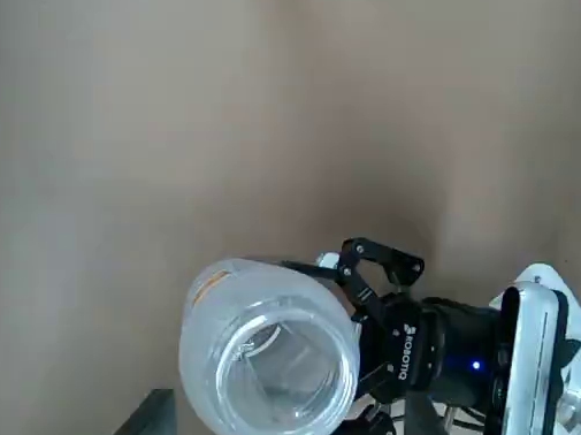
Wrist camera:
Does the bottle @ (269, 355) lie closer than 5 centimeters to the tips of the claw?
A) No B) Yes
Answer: A
